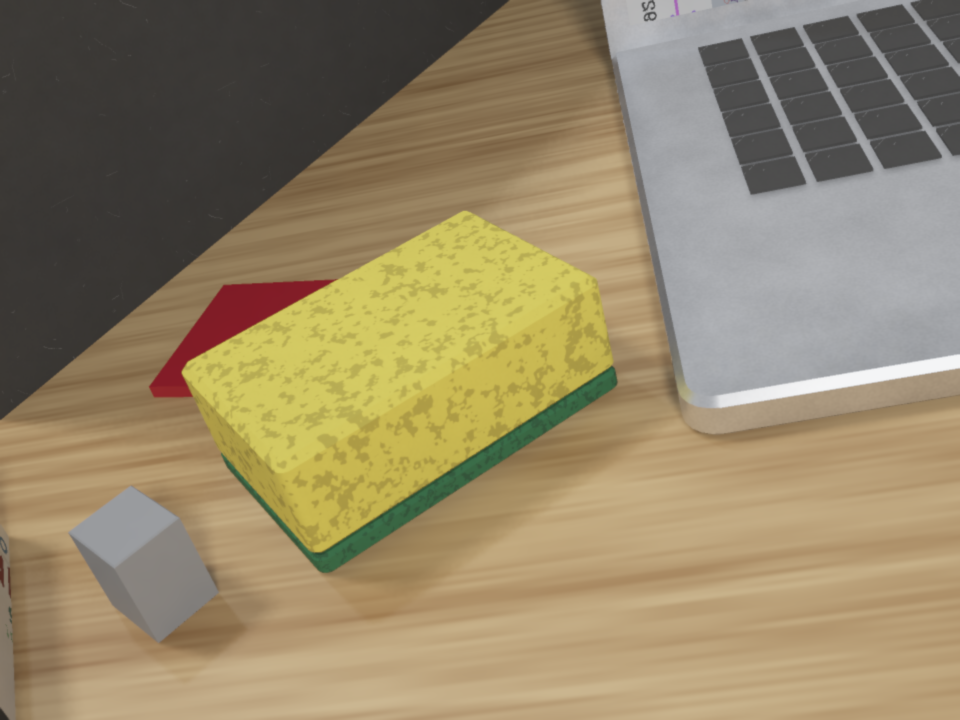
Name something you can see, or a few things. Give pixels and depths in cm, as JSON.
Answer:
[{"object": "block", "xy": [144, 562], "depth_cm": 25.8}]

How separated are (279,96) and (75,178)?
96mm

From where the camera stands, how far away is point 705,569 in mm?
248

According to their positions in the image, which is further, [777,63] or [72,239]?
[777,63]

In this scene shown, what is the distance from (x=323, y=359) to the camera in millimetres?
282

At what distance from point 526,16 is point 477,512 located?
1.045ft

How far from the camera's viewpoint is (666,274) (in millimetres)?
319

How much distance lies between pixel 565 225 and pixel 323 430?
14.4 centimetres

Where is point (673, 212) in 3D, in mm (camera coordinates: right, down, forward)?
(57, -43, 343)

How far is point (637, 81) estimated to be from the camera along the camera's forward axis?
42.1 cm

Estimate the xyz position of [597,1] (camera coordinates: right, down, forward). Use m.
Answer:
(0.053, -0.161, 0.526)

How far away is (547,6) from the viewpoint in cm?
53.6

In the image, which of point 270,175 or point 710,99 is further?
point 270,175

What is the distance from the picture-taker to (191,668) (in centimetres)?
25.9

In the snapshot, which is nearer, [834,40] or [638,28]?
[834,40]

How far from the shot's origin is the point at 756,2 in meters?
0.435

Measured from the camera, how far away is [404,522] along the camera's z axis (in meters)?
0.279

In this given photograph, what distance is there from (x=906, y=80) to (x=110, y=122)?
25.5 cm
